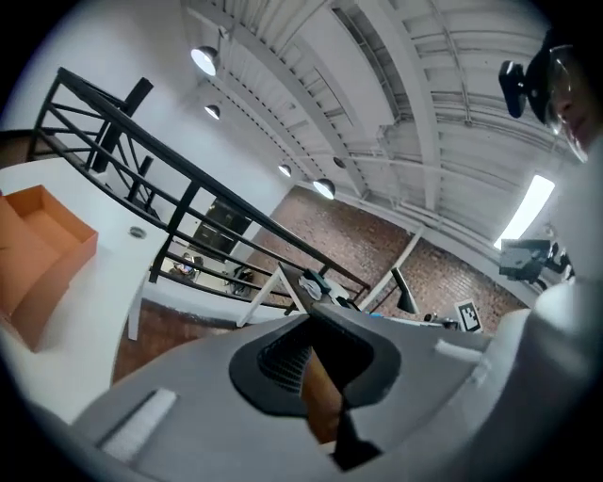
I'd like to know which is nearer the camera: the surface at (x=313, y=312) or the surface at (x=187, y=166). Use a full sentence. Between the surface at (x=187, y=166) and the surface at (x=313, y=312), the nearer to the camera turns out to be the surface at (x=313, y=312).
Nearer to camera: the surface at (x=175, y=219), or the surface at (x=250, y=334)? Use a full sentence. Between the surface at (x=175, y=219) and the surface at (x=250, y=334), the one closer to the camera is the surface at (x=250, y=334).
What distance is the surface at (x=310, y=130) from the camera at? Use a full sentence. The camera depth at the surface at (x=310, y=130) is 2634 mm.
I'd like the distance from the camera to the surface at (x=342, y=150). Use a full sentence. The camera sees the surface at (x=342, y=150) at a depth of 2511 mm.
How far away does the surface at (x=425, y=227) sit from the point where this was shot? Use a full sentence. The distance from the camera to the surface at (x=425, y=227) comes out to 2345 mm.
